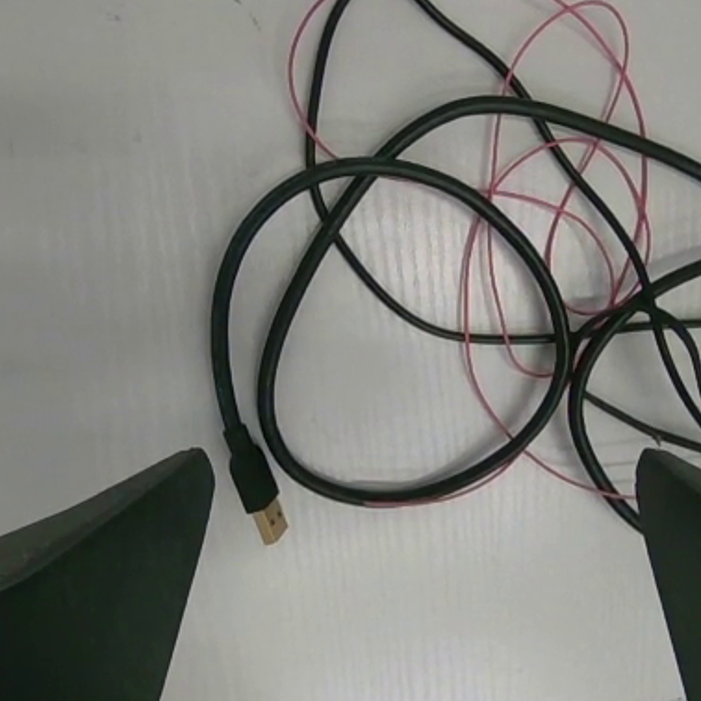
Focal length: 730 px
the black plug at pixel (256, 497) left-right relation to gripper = Left.
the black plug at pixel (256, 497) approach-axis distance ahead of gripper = 0.036 metres.
